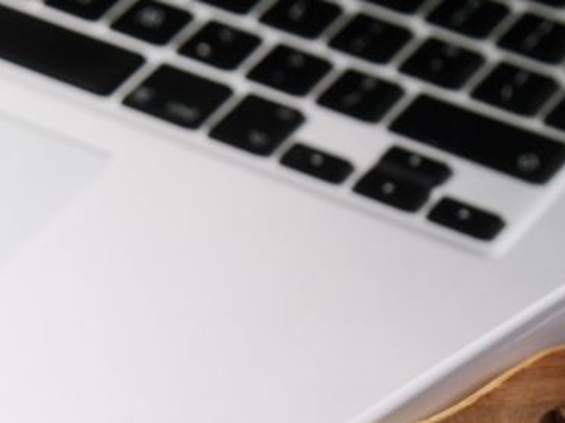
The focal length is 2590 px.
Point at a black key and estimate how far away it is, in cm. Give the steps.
Position in the image: (483, 139)
Endpoints: (399, 115), (561, 165)
Span in pixels = √((561 - 399)² + (165 - 115)²) = 170 px
Actual span ≈ 4.0 cm
Distance = focal length × actual span / span in pixels = 2590 × 4.0 / 170 = 60.9 cm
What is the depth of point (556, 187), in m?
0.599
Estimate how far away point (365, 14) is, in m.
0.636
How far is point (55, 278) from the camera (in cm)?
59.3
